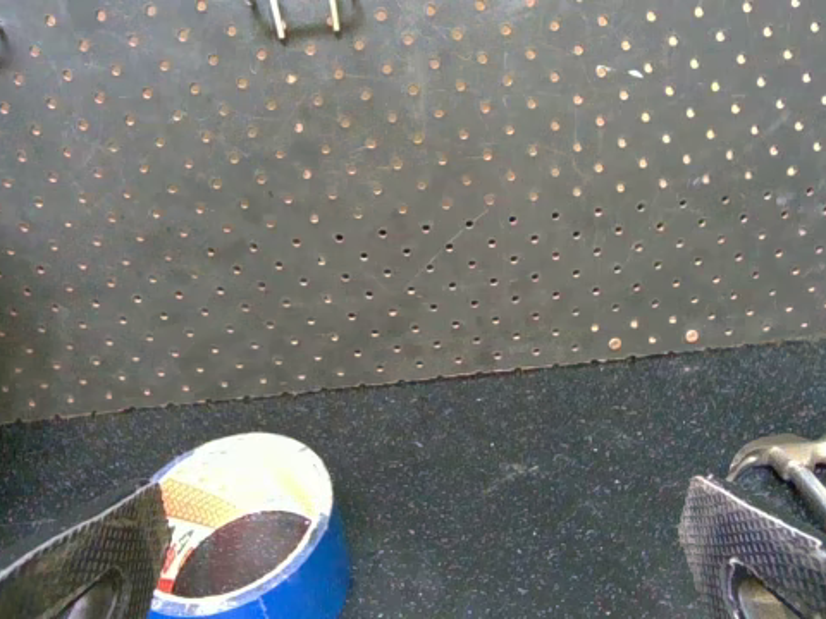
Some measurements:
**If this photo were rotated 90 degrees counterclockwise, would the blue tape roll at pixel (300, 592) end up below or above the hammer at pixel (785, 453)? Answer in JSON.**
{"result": "below"}

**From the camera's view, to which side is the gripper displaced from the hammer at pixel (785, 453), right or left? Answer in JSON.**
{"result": "left"}

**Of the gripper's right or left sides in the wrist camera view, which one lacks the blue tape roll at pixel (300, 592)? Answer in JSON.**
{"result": "right"}

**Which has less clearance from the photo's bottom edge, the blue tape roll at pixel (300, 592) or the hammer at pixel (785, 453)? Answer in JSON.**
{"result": "the blue tape roll"}

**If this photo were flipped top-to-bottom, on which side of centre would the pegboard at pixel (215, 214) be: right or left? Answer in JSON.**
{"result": "left"}

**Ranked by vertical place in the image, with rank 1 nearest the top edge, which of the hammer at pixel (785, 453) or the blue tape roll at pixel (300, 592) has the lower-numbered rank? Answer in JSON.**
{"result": "the hammer"}

